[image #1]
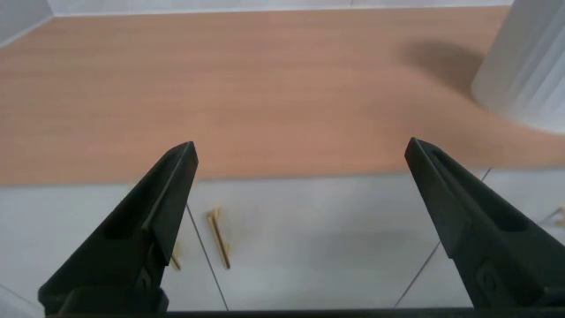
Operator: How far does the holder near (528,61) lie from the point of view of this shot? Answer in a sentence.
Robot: By my estimate, the holder near (528,61) is 0.347 meters from the camera.
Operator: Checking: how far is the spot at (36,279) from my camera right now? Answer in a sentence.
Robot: Relative to the camera, the spot at (36,279) sits at a depth of 0.506 meters.
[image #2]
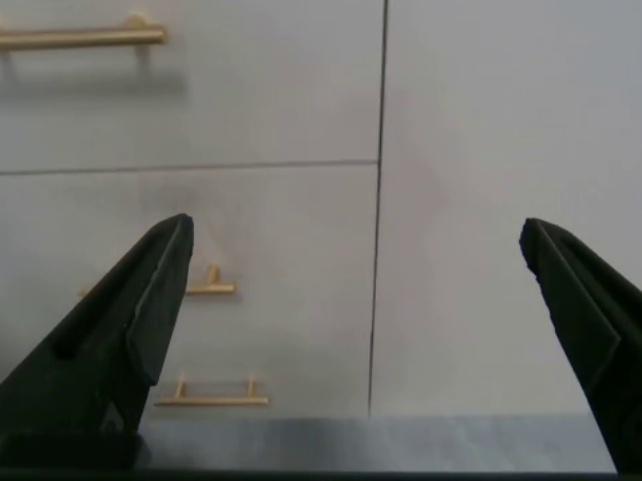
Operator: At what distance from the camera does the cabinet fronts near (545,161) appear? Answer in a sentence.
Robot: In camera coordinates, the cabinet fronts near (545,161) have a depth of 0.372 meters.
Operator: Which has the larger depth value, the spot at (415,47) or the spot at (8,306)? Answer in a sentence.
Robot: Measured from the camera, the farther of the spot at (415,47) and the spot at (8,306) is the spot at (8,306).
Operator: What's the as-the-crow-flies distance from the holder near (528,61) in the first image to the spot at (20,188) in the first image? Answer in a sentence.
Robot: Taking depth into account, the holder near (528,61) in the first image and the spot at (20,188) in the first image are 0.622 meters apart.
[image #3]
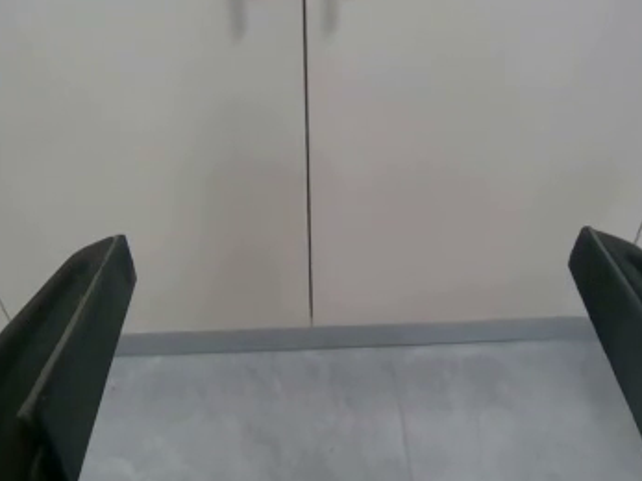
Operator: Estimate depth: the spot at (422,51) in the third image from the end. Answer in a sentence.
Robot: The spot at (422,51) in the third image from the end appears at a camera distance of 0.576 meters.
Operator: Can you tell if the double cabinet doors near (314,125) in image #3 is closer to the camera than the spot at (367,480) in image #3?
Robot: Yes
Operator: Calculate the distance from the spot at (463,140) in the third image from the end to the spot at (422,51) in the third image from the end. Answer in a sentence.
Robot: As the crow flies, the spot at (463,140) in the third image from the end to the spot at (422,51) in the third image from the end is 0.295 meters.
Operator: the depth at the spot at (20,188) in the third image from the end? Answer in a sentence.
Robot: The photo places the spot at (20,188) in the third image from the end at a depth of 0.324 meters.
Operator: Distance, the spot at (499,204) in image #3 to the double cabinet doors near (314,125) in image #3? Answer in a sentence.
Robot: As the crow flies, the spot at (499,204) in image #3 to the double cabinet doors near (314,125) in image #3 is 0.253 meters.
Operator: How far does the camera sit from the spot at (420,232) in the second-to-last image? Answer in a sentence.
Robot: The spot at (420,232) in the second-to-last image appears at a camera distance of 0.430 meters.
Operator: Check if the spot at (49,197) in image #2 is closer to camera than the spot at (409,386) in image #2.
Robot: Yes
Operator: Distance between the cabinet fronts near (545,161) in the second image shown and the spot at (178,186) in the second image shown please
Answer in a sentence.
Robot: The vector from the cabinet fronts near (545,161) in the second image shown to the spot at (178,186) in the second image shown has a length of 0.318 meters.
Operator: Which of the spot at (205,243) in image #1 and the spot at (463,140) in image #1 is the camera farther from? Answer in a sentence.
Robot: Between the spot at (205,243) in image #1 and the spot at (463,140) in image #1, the object deeper in the scene is the spot at (205,243) in image #1.
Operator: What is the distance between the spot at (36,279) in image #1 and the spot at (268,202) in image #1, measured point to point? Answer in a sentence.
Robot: The vector from the spot at (36,279) in image #1 to the spot at (268,202) in image #1 has a length of 0.473 meters.
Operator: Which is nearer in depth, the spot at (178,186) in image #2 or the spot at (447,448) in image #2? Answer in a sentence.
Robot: Of the spot at (178,186) in image #2 and the spot at (447,448) in image #2, the lower depth value goes to the spot at (178,186) in image #2.
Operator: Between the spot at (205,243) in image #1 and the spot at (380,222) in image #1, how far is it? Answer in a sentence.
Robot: A string stretched from the spot at (380,222) in image #1 to the spot at (205,243) in image #1 would measure 0.272 meters.
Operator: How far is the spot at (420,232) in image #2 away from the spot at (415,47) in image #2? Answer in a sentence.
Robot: The distance from the spot at (420,232) in image #2 to the spot at (415,47) in image #2 is 0.185 meters.
